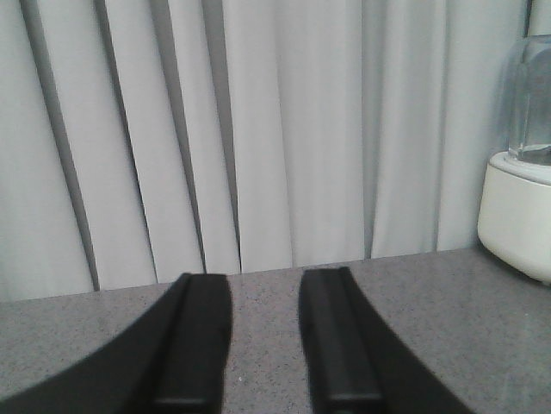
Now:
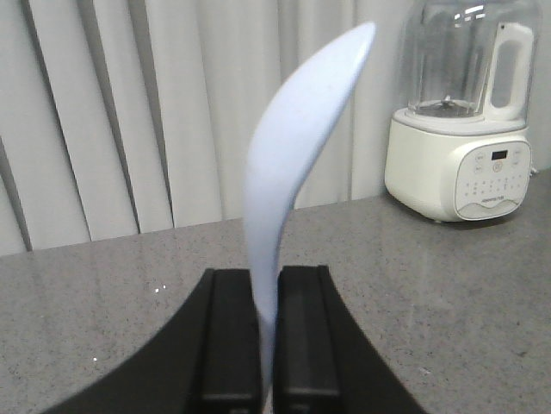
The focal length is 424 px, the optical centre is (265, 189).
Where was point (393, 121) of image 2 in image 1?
[490, 166]
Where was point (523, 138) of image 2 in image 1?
out of view
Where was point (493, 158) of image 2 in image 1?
out of view
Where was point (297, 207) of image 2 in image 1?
[375, 256]
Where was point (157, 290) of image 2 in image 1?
hidden
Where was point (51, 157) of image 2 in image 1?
[124, 197]
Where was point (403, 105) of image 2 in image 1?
[502, 149]
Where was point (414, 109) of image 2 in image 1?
[516, 154]
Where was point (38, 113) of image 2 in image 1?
[114, 153]
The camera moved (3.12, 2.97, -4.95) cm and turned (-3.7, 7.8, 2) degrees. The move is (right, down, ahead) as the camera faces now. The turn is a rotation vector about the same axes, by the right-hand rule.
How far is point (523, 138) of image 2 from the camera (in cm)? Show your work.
Match in image 1: out of view, so can't triangulate
Depth ≈ 70.4 cm
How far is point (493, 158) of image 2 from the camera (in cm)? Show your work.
Match in image 1: out of view, so can't triangulate
Depth ≈ 69.5 cm
